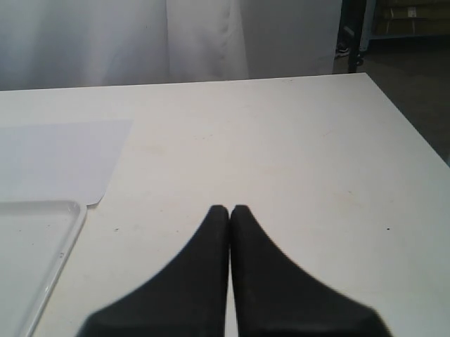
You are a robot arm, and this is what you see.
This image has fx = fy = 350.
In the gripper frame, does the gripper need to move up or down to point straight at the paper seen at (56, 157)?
down
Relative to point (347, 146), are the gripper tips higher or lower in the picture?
lower
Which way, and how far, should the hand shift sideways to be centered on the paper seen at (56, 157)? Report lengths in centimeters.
left: 22.9 centimeters
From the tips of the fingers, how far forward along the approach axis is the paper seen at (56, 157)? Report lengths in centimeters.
35.2 centimeters
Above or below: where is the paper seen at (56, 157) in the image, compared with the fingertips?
above
